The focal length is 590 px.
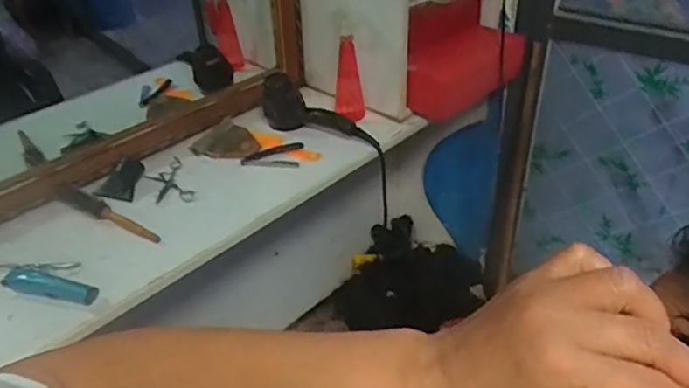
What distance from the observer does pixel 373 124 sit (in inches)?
50.51

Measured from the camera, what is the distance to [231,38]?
5.569ft

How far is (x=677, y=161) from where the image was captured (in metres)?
1.40

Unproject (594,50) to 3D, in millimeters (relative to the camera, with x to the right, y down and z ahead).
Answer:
(588, -339, 1381)

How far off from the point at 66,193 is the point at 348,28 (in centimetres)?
67.7

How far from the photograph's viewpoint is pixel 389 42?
4.084 feet

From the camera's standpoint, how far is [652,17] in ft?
5.54

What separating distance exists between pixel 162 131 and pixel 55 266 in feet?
1.17

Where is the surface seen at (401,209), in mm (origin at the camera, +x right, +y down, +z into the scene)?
(189, 51, 1934)

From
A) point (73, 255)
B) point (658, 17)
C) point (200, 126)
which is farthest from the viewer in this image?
point (658, 17)

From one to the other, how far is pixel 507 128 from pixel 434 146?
281 mm

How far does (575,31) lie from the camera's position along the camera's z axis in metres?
1.36

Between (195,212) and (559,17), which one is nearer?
(195,212)

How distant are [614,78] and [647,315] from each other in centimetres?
130.8

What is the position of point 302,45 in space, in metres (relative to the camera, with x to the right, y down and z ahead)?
(-0.103, -0.359, 1.419)

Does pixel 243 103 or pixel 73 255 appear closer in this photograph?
pixel 73 255

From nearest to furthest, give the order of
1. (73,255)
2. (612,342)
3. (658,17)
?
(612,342)
(73,255)
(658,17)

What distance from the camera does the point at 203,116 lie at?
1238mm

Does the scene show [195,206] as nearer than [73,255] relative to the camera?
No

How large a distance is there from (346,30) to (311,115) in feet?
0.71

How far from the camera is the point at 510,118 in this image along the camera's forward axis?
154.3 cm

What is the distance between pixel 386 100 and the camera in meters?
1.31

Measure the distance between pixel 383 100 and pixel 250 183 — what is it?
37.5 cm
